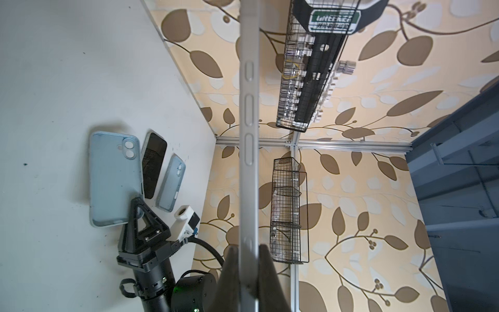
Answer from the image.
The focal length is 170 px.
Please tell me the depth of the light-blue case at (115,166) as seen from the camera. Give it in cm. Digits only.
32.0
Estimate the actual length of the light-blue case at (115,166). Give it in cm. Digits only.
15.7
